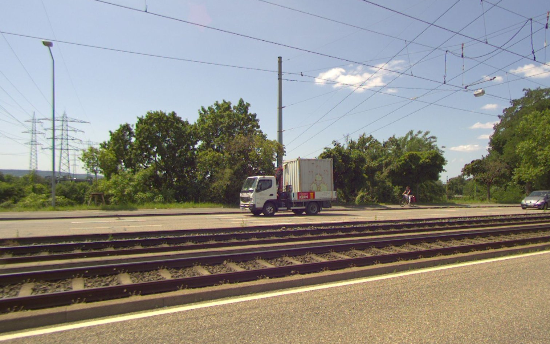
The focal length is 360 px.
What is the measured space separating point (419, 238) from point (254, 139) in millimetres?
19688

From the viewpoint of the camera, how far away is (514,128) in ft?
174

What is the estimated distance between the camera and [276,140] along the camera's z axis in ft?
90.8

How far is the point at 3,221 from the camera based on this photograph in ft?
46.6

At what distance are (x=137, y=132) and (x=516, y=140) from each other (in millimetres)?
46427

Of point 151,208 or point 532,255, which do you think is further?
point 151,208

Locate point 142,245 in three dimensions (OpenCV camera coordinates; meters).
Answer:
(-2.95, 1.57, 7.99)

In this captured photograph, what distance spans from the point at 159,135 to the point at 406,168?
2333 centimetres

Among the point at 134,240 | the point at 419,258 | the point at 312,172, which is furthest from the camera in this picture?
the point at 312,172

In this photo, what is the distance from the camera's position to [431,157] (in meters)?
34.4

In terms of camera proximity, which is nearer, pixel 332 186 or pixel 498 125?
pixel 332 186

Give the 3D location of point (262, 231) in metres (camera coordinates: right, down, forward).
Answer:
(-0.40, 1.79, 11.16)

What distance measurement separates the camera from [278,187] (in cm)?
1996

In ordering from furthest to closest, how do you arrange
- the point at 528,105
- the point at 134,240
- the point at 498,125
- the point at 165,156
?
the point at 498,125 → the point at 528,105 → the point at 165,156 → the point at 134,240

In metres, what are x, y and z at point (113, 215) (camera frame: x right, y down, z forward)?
(-8.20, 2.11, 18.21)

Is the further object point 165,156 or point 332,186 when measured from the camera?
point 165,156

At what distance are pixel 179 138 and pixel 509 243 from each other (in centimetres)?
2314

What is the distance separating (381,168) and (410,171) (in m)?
2.81

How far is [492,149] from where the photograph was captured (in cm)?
6053

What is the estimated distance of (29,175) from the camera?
23.8m

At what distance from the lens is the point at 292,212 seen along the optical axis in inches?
788

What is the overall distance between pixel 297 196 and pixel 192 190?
1031cm

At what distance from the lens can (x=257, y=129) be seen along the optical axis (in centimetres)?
3058
